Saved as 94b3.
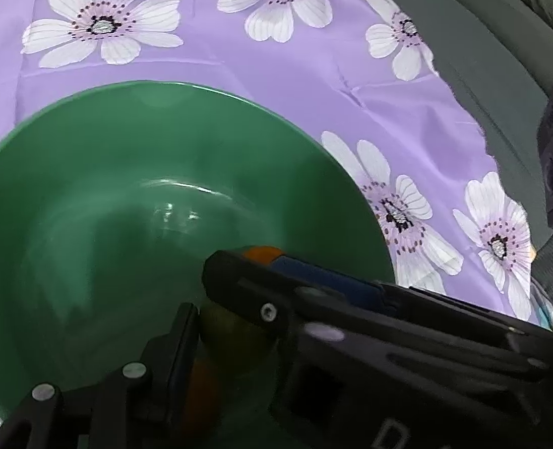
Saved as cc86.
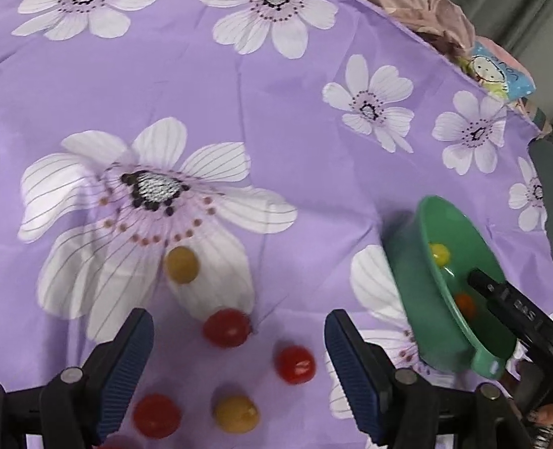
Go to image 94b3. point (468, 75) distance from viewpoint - 47 centimeters
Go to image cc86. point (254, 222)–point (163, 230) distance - 7 centimeters
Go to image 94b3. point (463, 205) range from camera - 47 centimeters
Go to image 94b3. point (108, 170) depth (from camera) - 17 centimeters
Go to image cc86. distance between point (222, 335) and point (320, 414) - 10 centimeters
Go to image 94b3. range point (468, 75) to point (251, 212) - 55 centimeters
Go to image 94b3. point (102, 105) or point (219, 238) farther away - Point (219, 238)
